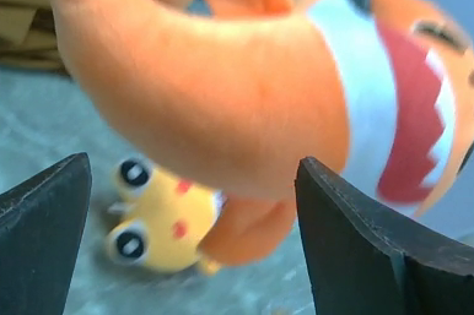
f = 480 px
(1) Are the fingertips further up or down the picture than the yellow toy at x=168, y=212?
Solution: In the picture, the fingertips appear further up.
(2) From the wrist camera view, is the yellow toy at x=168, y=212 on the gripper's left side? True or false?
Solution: true
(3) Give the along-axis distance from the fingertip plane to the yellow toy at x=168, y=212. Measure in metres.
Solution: 0.124 metres more.
